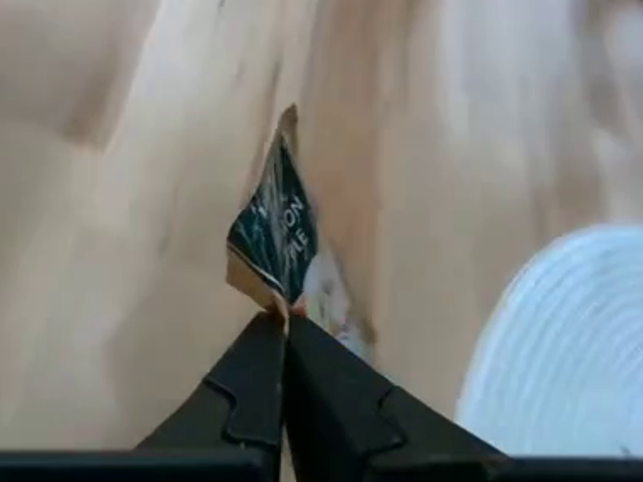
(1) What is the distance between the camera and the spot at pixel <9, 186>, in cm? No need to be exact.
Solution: 12
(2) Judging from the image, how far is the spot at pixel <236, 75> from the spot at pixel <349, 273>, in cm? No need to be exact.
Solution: 7
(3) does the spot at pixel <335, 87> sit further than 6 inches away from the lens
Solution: Yes
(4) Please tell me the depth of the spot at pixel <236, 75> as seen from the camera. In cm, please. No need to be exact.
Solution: 18
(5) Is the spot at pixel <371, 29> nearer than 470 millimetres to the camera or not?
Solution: Yes
